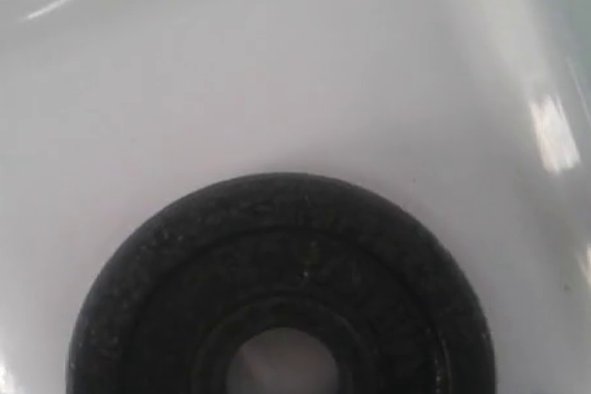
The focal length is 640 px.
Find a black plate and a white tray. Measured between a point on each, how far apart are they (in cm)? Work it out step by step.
Black plate: at (282, 385), depth ≈ 15.0 cm
White tray: at (111, 144), depth ≈ 16.1 cm
Difference in the image plane ≈ 7.2 cm
Depth difference = 16.1 − 15.0 = 1.1 cm
Straight-line distance = √(difference in the image plane² + depth difference²) = √(7.2² + 1.1²) = 7.3 cm
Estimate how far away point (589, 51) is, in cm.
16.2
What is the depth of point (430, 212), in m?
0.161
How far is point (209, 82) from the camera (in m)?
0.161
